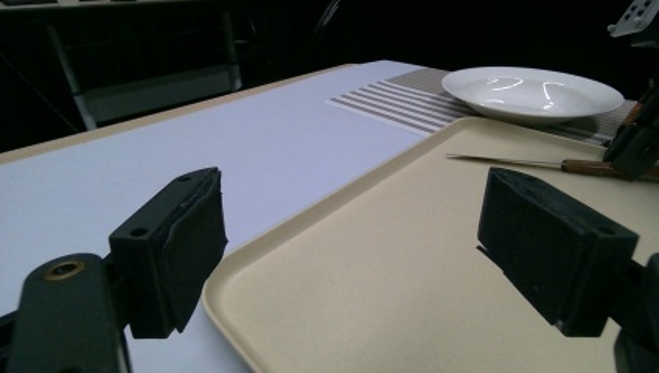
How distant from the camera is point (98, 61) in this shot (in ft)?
4.754

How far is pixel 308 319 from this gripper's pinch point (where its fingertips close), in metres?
0.106

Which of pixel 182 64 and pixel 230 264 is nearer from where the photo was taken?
pixel 230 264

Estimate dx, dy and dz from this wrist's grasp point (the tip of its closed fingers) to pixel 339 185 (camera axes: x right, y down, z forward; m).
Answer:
(0.000, -0.007, 0.201)

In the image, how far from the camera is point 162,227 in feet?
0.228

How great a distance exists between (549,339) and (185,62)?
187.1cm

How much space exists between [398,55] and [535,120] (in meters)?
0.542

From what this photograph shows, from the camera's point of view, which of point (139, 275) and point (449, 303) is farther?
point (449, 303)

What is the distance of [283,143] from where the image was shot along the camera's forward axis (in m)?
0.391

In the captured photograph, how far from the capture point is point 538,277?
7.8cm

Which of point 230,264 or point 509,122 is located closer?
point 230,264

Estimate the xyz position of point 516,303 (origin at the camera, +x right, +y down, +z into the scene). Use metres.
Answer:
(0.112, 0.070, 0.197)

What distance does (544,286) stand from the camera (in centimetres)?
7.6

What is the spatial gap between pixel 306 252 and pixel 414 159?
167mm

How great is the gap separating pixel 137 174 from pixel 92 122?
139.2 cm

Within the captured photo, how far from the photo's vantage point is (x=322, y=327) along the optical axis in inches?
7.32

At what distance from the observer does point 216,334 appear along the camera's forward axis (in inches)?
7.30

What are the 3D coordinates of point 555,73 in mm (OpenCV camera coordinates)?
(337, -166, 494)

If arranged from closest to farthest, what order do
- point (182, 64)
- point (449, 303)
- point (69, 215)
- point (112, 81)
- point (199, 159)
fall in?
point (449, 303) → point (69, 215) → point (199, 159) → point (112, 81) → point (182, 64)

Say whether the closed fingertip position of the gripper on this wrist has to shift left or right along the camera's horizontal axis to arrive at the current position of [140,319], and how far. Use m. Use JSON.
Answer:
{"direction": "left", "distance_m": 0.050}

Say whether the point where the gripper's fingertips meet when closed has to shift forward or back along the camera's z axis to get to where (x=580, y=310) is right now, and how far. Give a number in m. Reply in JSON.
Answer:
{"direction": "back", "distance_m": 0.043}

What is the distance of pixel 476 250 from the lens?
235 millimetres

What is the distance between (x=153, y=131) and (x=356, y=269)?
13.47 inches

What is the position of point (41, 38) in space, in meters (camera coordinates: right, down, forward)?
(-1.114, -0.574, 1.298)

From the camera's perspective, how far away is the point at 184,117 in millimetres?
465

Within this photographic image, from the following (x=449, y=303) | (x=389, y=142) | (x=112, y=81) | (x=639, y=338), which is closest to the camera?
(x=639, y=338)

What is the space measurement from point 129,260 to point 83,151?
15.77 inches
